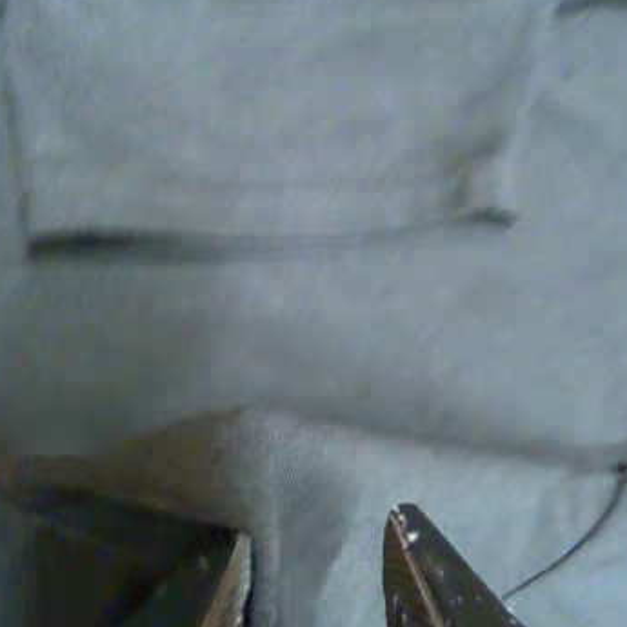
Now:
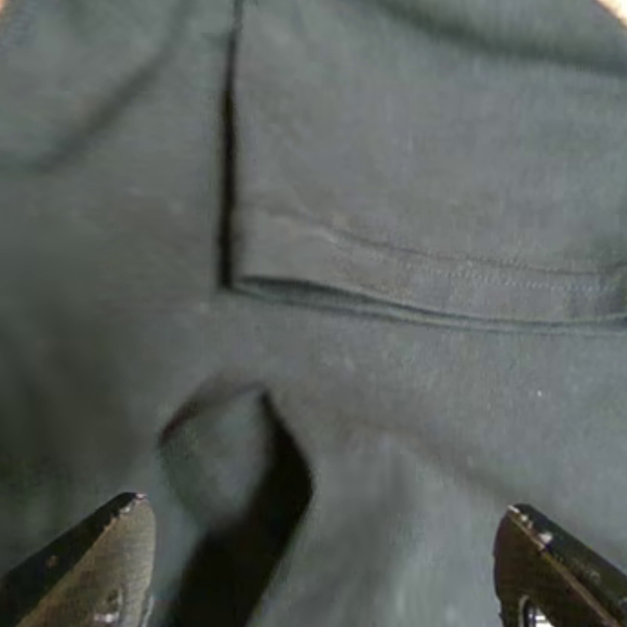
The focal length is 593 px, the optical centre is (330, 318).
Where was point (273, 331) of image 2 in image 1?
[93, 287]
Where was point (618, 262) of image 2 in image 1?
[459, 157]
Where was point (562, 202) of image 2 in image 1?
[392, 110]
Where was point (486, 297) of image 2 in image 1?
[320, 217]
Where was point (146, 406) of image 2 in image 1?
out of view
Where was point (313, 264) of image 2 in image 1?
[125, 215]
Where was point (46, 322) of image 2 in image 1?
out of view
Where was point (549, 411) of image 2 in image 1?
[409, 318]
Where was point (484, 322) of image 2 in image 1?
[322, 242]
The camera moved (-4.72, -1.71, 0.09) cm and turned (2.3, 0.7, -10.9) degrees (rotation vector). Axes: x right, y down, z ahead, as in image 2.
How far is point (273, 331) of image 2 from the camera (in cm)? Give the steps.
Same point in image 1: (93, 287)
Lens distortion: small
With the camera's turn undone = (93, 287) rotated by (-2.3, -0.7, 10.9) degrees = (93, 266)
Shift in x = 93 - 273 = -180 px
Pixels from centre = 93 - 330 = -237 px
Depth = (focal length * move right - pixels from centre * move ahead) / shift = (593 * (-4.72) - (-237) * 0.09) / (-180) = (-2798.96 - (-21.33)) / (-180) = -2777.63 / (-180) = 15.4 cm
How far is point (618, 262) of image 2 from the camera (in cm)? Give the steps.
Same point in image 1: (459, 157)
Lens distortion: small
With the camera's turn undone = (459, 157) rotated by (-2.3, -0.7, 10.9) degrees = (476, 209)
Shift in x = 476 - 618 = -142 px
Pixels from centre = 476 - 330 = 146 px
Depth = (focal length * move right - pixels from centre * move ahead) / shift = (593 * (-4.72) - 146 * 0.09) / (-142) = (-2798.96 - 13.14) / (-142) = -2812.1 / (-142) = 19.8 cm
